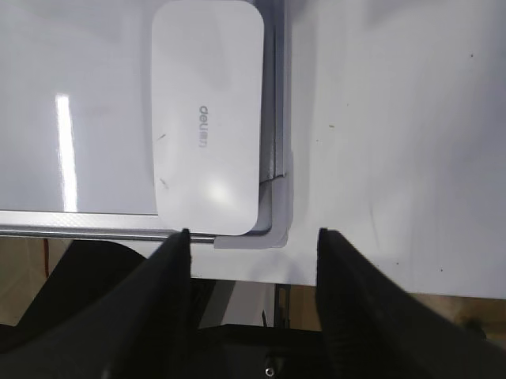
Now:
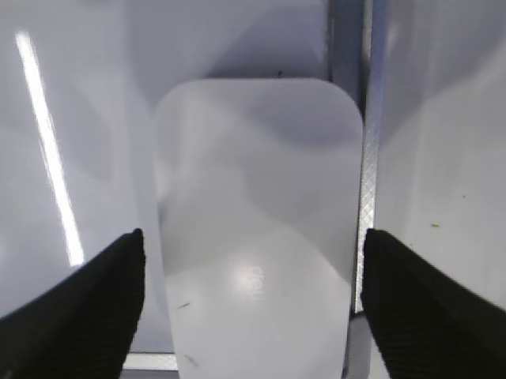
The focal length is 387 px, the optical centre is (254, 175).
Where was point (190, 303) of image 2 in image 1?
[165, 134]
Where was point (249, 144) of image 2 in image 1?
[204, 32]
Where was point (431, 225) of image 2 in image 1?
[329, 126]
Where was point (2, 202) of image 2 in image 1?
[60, 94]
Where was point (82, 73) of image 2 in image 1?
[121, 12]
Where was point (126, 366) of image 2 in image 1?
[120, 226]
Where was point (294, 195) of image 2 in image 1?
[227, 62]
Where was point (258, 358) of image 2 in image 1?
[205, 181]
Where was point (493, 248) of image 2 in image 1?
[371, 144]
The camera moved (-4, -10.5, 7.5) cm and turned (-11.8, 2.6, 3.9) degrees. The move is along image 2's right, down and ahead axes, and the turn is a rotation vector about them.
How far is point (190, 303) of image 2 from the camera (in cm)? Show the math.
Same point in image 1: (165, 134)
Lens distortion: small
Without the rotation = (165, 134) rotated by (11.8, -2.6, -3.9) degrees = (136, 57)
Parallax in y = 57 - 303 = -246 px
Pixels from centre = 57 - 175 = -118 px
Depth = (focal length * move down - pixels from centre * move ahead) / parallax = (387 * (-10.5) - (-118) * 7.5) / (-246) = (-4063.5 - (-885)) / (-246) = -3178.5 / (-246) = 12.9 cm
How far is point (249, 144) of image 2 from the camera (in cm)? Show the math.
Same point in image 1: (204, 32)
Lens distortion: small
Without the rotation = (204, 32) rotated by (11.8, -2.6, -3.9) degrees = (166, -64)
Parallax in y = -64 - 144 = -208 px
Pixels from centre = -64 - 175 = -239 px
Depth = (focal length * move down - pixels from centre * move ahead) / parallax = (387 * (-10.5) - (-239) * 7.5) / (-208) = (-4063.5 - (-1792.5)) / (-208) = -2271 / (-208) = 10.9 cm
